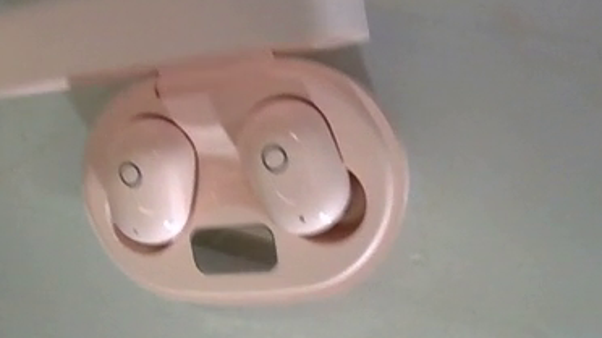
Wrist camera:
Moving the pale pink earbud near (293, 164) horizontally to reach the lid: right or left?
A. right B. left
B
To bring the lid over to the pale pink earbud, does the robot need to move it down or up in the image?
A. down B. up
A
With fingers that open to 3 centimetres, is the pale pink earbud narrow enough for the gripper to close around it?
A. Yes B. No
A
